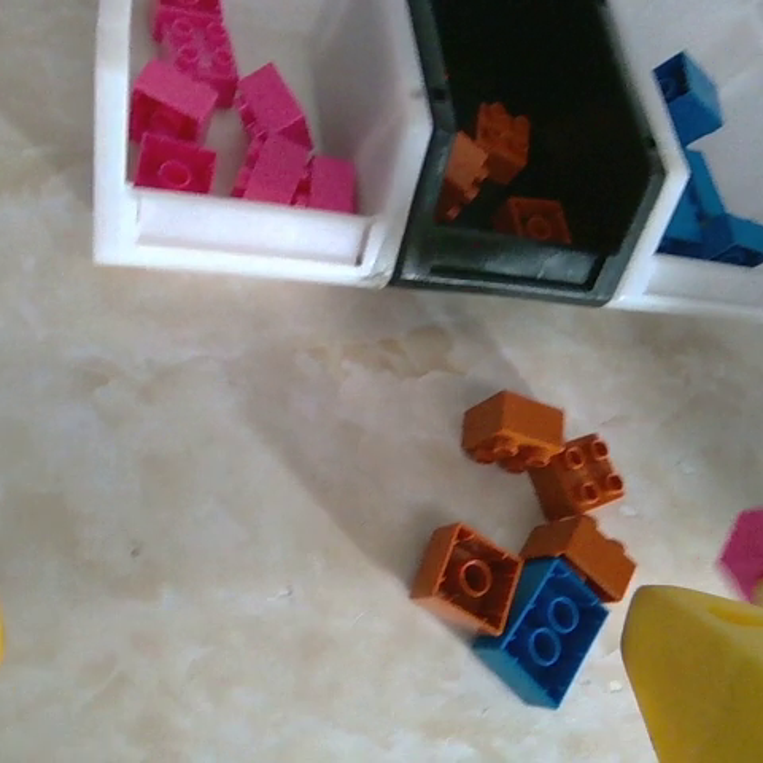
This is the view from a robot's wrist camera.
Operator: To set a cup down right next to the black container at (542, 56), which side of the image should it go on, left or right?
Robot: Right.
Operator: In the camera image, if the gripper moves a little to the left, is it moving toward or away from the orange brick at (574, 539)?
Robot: Away from.
